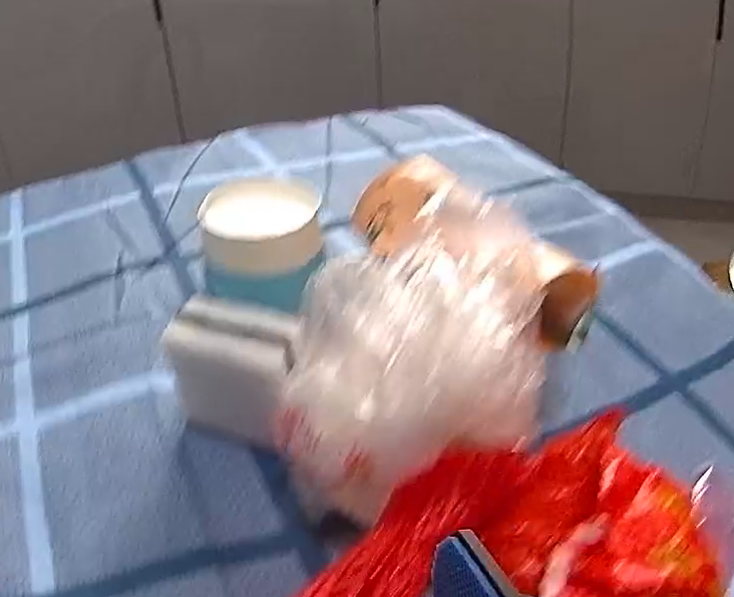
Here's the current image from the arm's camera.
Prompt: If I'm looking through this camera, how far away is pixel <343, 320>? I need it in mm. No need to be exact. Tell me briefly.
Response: Somewhere near 185 mm.

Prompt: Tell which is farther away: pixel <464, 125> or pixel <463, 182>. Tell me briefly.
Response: Pixel <464, 125>, I'd say.

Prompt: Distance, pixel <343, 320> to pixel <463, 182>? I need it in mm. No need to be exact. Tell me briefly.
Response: Estimated: 314 mm.

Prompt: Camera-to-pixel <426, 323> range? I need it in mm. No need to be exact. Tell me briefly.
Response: Approximately 172 mm.

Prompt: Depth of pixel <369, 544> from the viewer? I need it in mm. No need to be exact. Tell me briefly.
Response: 177 mm or so.

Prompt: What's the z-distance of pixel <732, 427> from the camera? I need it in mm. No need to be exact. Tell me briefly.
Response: 271 mm, roughly.

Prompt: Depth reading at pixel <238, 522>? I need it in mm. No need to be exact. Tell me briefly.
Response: It's 224 mm away.

